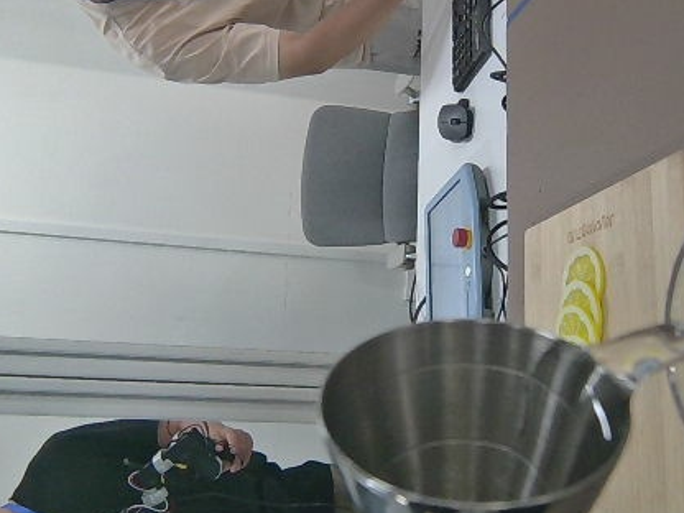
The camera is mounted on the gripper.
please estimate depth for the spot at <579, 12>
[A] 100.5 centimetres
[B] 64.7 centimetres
[B]
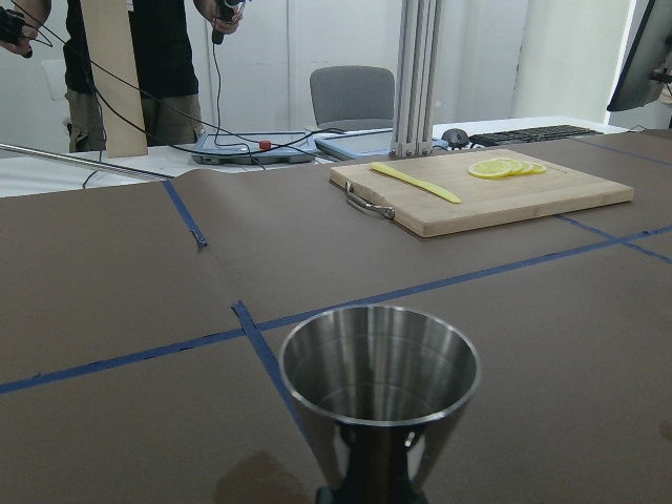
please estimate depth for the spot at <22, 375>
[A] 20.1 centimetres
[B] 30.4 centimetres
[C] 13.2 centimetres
[B]
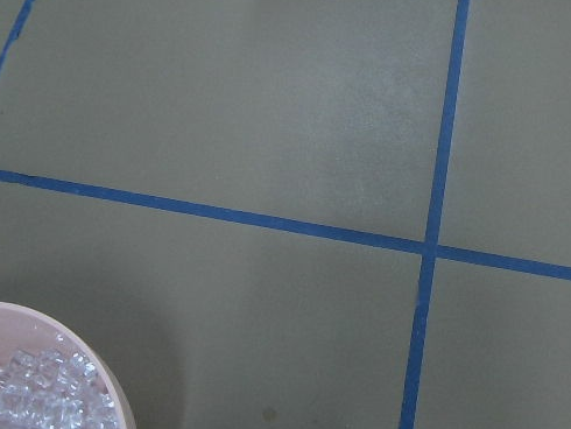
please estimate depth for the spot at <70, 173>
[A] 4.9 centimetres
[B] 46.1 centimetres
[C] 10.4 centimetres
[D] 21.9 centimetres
[B]
